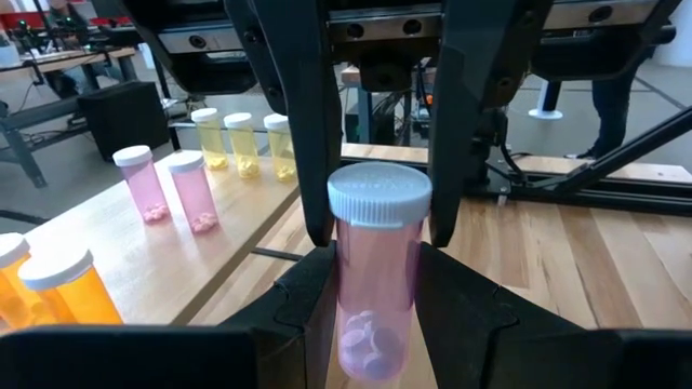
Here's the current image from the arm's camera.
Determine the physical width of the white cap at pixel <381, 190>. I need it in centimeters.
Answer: 2.7 centimeters
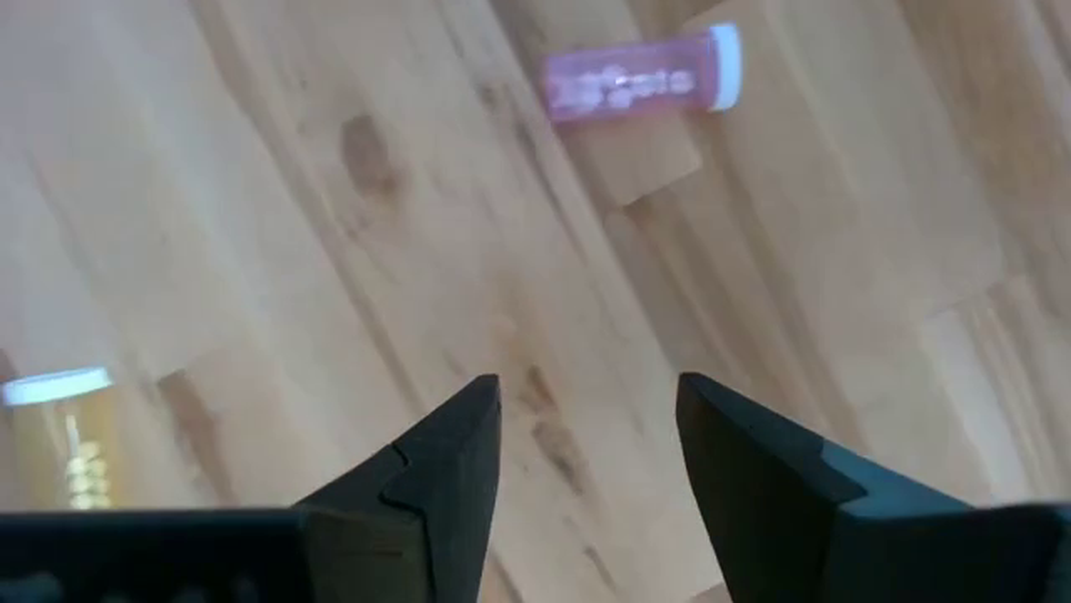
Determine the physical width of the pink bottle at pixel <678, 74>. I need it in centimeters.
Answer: 2.4 centimeters
